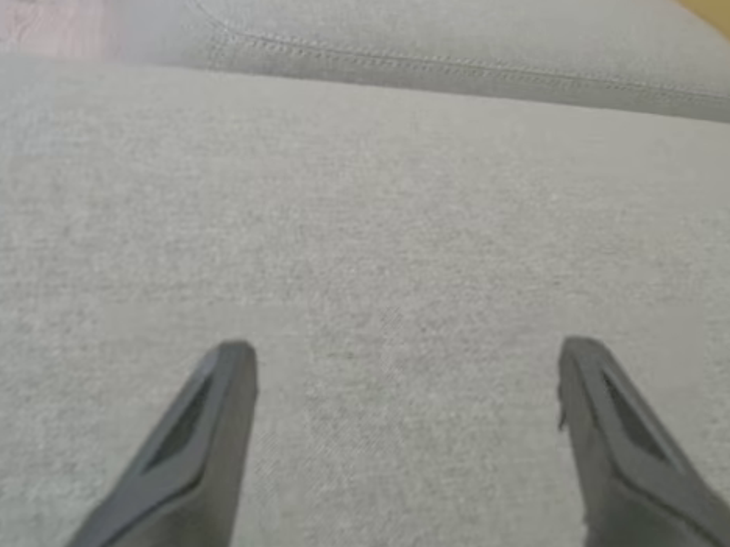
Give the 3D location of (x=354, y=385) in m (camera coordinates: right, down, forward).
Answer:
(-0.003, 0.028, 0.190)

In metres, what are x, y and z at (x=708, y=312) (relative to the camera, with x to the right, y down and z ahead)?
(0.114, 0.013, 0.247)

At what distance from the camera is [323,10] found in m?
0.54

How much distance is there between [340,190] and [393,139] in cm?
6.1

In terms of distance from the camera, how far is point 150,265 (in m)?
0.21

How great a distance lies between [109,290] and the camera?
202 millimetres

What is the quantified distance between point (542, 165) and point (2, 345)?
218 mm

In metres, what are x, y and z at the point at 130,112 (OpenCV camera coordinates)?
(-0.088, -0.060, 0.292)

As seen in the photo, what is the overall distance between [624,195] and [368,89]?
0.444ft

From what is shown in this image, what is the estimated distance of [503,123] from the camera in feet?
1.18

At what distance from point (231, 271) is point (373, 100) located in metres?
0.17

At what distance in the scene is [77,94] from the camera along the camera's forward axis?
30.0 centimetres

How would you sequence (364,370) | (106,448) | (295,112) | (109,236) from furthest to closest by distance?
(295,112), (109,236), (364,370), (106,448)

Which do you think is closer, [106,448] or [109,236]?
[106,448]

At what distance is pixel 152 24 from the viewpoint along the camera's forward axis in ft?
1.96

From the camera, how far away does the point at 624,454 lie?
81 mm

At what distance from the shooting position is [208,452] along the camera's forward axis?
0.08m

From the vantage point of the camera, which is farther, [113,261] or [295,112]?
[295,112]

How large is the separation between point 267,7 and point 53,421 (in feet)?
1.41

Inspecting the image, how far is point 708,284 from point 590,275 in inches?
1.86

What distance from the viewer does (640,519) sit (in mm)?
76

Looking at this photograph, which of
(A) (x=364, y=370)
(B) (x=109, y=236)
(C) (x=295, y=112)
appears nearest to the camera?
(A) (x=364, y=370)

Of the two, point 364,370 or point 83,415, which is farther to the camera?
point 364,370
